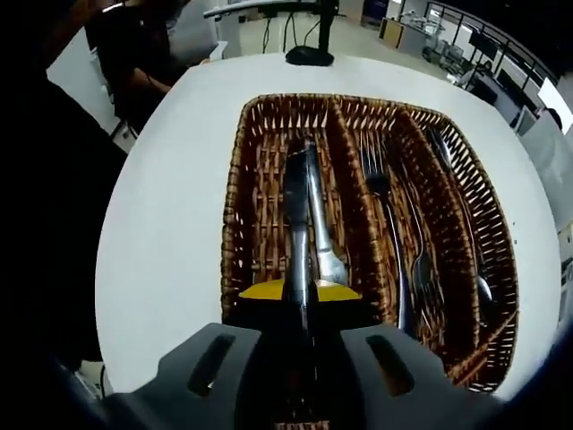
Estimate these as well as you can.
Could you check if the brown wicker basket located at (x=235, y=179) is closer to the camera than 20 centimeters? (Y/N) Y
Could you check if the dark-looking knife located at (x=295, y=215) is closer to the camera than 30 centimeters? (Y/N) Y
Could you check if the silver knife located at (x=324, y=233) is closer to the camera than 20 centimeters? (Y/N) Y
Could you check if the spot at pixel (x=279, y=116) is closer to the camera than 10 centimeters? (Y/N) N
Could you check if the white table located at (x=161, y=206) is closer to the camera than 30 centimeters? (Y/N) Y
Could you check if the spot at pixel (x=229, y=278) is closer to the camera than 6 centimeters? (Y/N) N
